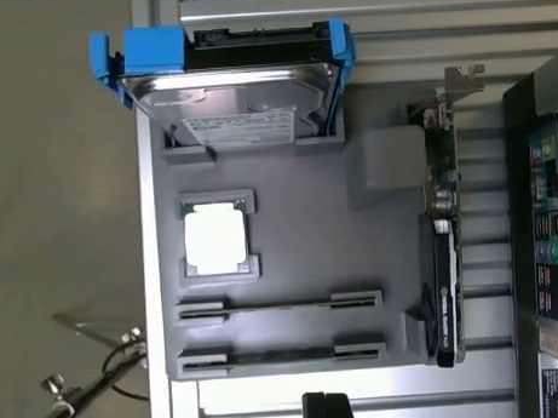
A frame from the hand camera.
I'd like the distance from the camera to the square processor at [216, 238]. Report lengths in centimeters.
Maybe 34.1 cm.
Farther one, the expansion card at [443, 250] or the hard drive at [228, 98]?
The expansion card, I'd say.
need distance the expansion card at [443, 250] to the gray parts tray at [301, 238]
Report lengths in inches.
roughly 4.4 in
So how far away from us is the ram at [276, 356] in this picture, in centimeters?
34.2 cm.
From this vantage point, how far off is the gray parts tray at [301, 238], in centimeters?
35.3 cm or so.
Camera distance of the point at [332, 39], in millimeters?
About 205 mm.
